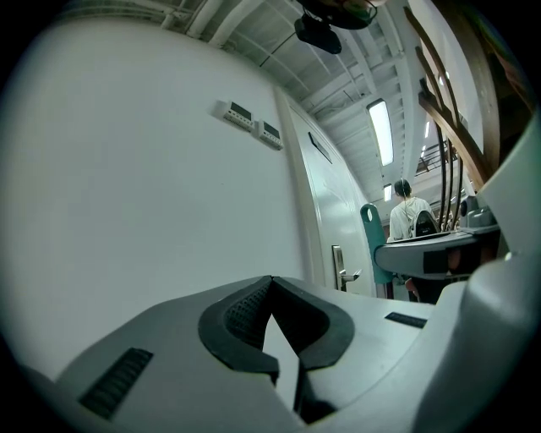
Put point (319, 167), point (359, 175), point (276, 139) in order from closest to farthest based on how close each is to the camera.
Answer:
point (276, 139) < point (319, 167) < point (359, 175)

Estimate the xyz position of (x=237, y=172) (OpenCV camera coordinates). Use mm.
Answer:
(-65, -87, 241)

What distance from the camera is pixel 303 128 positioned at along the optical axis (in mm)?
711

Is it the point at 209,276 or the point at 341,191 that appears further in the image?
the point at 341,191

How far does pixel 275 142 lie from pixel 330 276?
470 millimetres

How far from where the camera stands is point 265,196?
275 millimetres

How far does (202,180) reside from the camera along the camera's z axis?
18.5cm

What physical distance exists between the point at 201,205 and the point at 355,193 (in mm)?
1571

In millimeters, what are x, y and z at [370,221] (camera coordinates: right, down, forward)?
(131, 8, 142)

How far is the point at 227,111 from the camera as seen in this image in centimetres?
25.1

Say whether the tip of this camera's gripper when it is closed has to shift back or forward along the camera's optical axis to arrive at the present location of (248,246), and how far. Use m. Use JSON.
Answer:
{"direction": "forward", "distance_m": 0.101}

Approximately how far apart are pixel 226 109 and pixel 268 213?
0.928ft

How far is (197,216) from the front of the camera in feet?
0.545

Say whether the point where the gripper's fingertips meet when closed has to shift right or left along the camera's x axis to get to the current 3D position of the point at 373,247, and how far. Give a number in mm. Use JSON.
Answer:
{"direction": "right", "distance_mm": 127}

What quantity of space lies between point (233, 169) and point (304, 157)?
0.295 meters

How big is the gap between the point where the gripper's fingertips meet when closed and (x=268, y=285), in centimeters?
1.8

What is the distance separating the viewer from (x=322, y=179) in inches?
23.42

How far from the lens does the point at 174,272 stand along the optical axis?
0.125 m

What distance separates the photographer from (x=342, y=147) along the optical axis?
1843 millimetres

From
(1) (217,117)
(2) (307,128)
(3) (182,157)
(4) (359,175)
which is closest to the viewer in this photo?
(3) (182,157)

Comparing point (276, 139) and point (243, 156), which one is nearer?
point (243, 156)

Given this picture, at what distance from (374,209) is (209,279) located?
0.237 m

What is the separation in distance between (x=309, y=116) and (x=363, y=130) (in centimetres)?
121.1

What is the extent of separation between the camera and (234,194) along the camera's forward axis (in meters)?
0.221

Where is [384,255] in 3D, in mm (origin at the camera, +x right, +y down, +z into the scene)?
(140, 49, 124)

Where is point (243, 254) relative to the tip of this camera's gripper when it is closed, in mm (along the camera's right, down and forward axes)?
(-52, 10, 90)

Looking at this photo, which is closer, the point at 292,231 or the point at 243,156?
the point at 243,156
